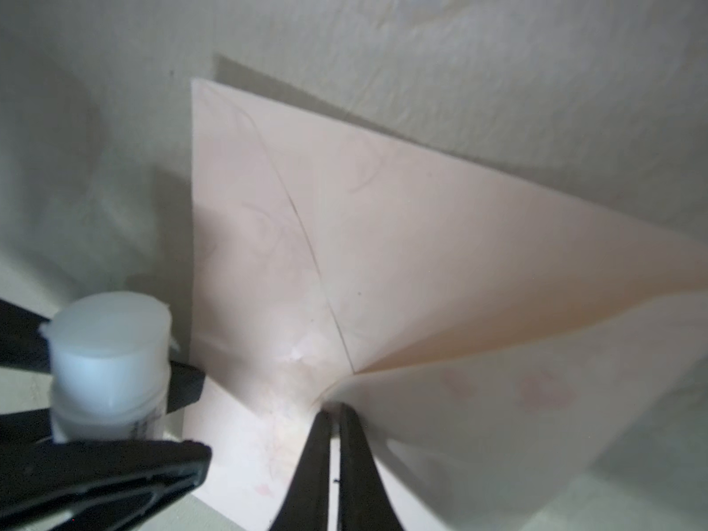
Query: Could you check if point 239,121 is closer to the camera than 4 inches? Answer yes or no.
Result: yes
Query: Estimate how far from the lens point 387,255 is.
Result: About 71 millimetres from the camera.
